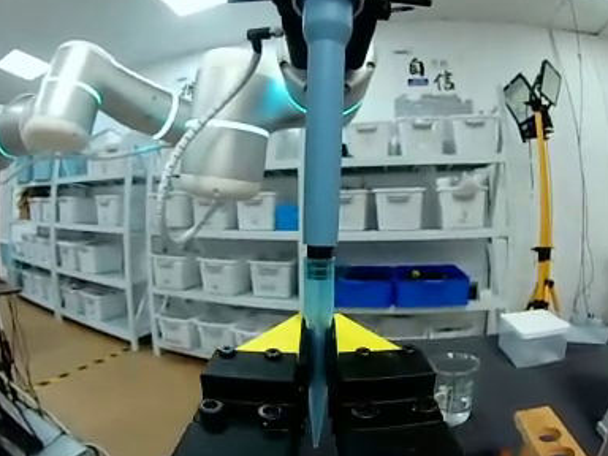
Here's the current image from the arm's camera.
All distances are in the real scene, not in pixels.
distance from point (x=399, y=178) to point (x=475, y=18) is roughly 152 cm
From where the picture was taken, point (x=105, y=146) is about 239 cm away.
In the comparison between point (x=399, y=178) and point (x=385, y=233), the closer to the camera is point (x=385, y=233).
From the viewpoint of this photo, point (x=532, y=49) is 195 cm away.
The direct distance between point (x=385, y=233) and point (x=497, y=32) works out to 196 cm.
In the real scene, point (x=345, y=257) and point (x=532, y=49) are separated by 229 cm, point to point.
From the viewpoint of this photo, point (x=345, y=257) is 241 cm away.
